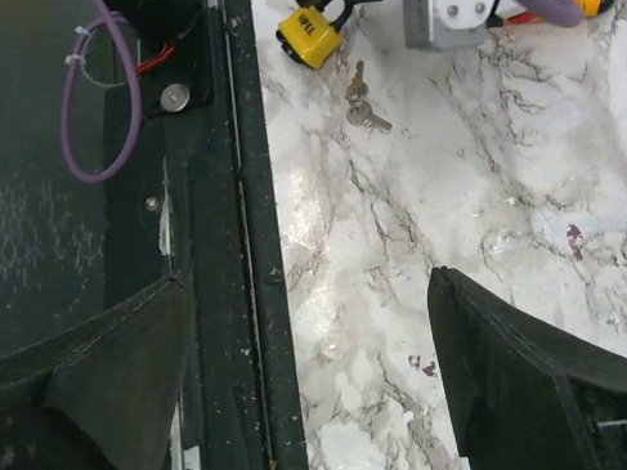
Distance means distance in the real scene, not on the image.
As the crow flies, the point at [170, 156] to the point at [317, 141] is 134 mm.
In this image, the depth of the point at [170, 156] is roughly 449 mm.
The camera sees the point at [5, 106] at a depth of 525 mm.
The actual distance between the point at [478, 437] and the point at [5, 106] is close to 576 mm.
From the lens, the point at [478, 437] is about 104 mm away.
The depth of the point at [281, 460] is 355 mm.
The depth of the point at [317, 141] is 414 mm.
